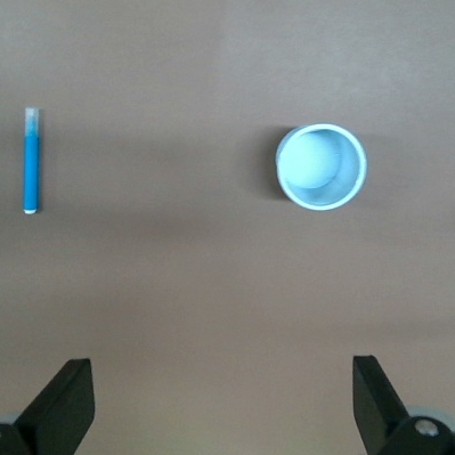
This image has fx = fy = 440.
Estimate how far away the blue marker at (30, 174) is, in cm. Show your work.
Physical size: about 13.1 cm
Edges: (30, 213), (32, 107)
Size in pixels = sqrt((32 - 30)^2 + (213 - 107)^2) = 106 px
Distance = focal length * physical size / size in pixels = 440 * 13.1 / 106 = 54.4 cm
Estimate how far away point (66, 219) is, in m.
0.57
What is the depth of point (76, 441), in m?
0.13
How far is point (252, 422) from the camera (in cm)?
63.7
